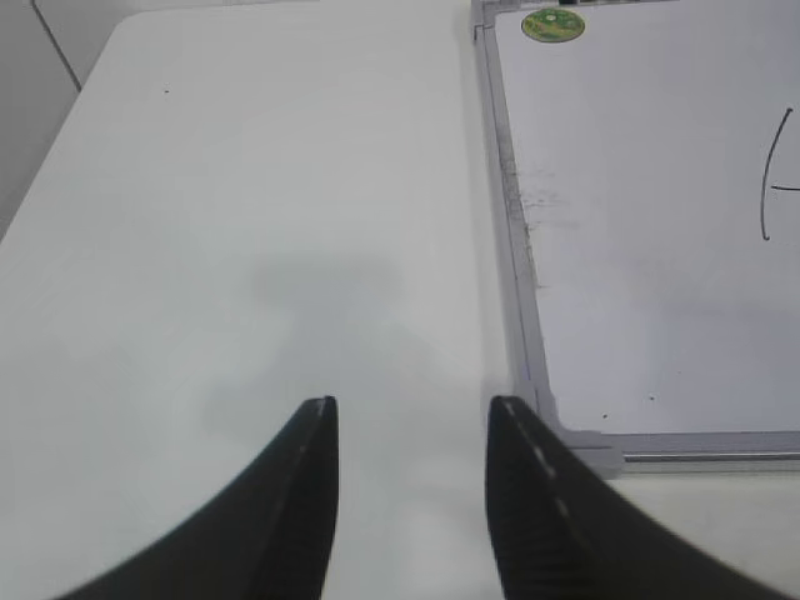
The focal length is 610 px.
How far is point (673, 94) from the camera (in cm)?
48.2
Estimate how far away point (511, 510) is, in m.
0.098
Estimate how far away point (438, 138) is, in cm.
48.8
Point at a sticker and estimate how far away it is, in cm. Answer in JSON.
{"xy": [548, 24], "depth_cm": 55.4}
